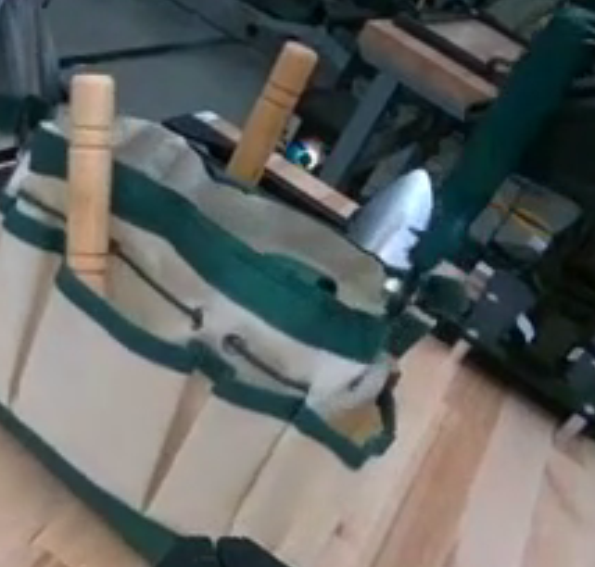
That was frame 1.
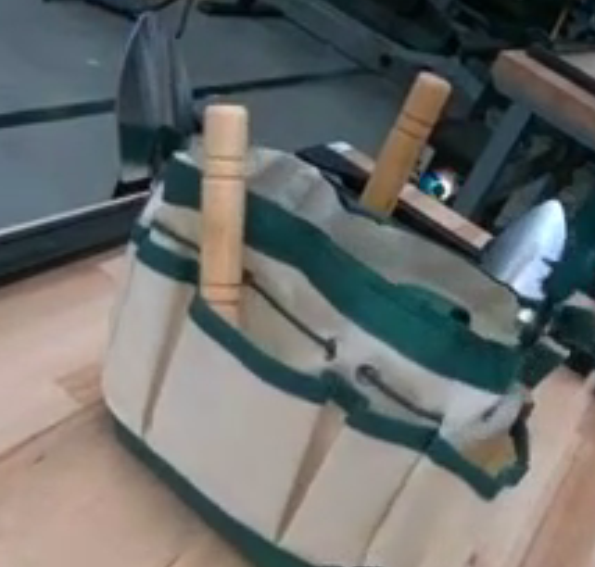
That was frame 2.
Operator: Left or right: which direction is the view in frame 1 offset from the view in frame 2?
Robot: Right
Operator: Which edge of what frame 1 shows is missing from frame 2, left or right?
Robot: Right
